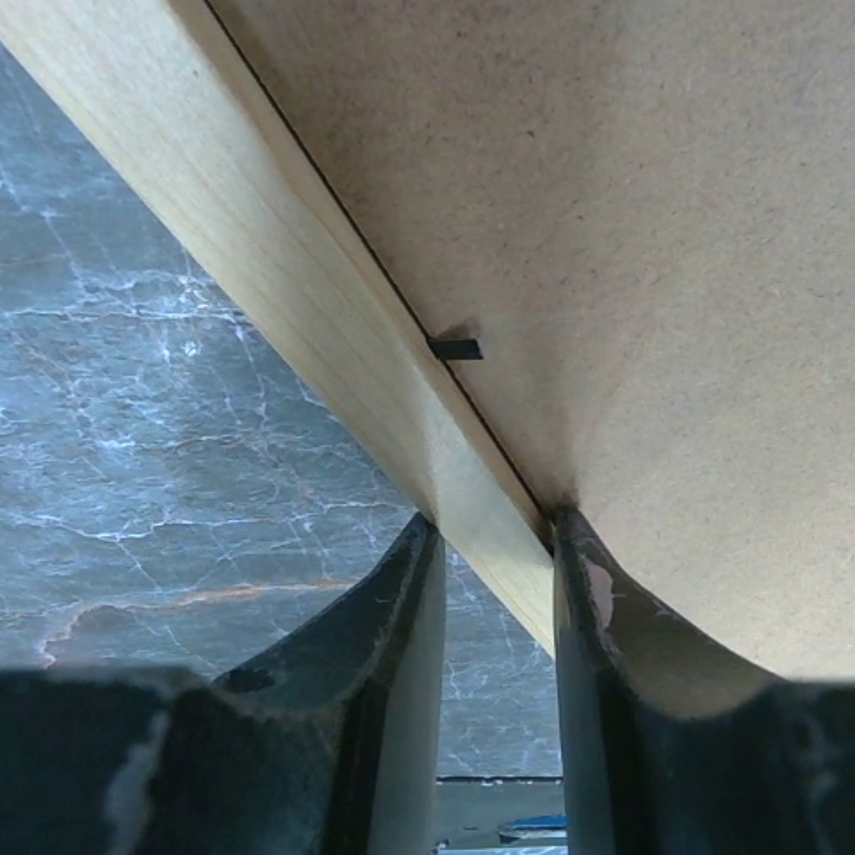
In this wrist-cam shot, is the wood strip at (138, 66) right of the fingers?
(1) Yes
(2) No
2
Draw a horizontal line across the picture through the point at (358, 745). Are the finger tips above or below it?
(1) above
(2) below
1
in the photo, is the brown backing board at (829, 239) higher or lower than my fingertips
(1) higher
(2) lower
1
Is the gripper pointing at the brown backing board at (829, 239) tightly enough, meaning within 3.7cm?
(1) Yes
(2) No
2
